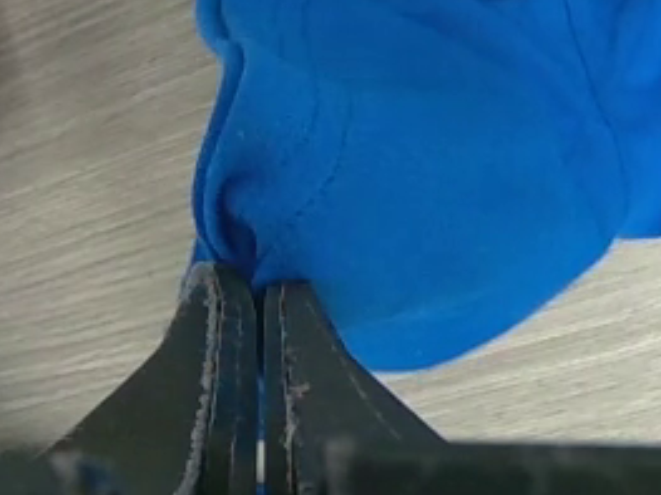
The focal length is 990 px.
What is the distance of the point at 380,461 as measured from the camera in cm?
3.6

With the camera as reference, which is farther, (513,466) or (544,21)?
(544,21)

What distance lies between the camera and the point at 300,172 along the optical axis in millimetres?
157

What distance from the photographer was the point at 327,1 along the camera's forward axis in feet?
0.603

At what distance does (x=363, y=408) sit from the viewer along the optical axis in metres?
0.092

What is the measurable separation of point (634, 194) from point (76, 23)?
0.659 feet

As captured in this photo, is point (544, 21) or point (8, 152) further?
point (8, 152)

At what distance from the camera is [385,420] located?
0.089 metres

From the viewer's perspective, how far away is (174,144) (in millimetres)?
353

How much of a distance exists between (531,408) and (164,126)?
0.162 meters

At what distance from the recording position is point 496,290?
0.189 meters

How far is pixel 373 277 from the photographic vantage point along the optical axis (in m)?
0.166

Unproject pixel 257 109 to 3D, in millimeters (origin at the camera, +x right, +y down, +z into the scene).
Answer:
(-12, -22, 157)

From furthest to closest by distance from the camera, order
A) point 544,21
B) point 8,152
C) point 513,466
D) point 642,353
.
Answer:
point 8,152 > point 642,353 > point 544,21 > point 513,466

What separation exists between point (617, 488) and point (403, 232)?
0.134m

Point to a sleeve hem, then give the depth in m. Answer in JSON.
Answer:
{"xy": [302, 159], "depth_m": 0.158}

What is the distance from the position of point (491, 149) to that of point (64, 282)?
0.777 ft

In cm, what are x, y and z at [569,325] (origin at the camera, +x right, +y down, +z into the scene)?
(8.0, 2.5, 33.8)
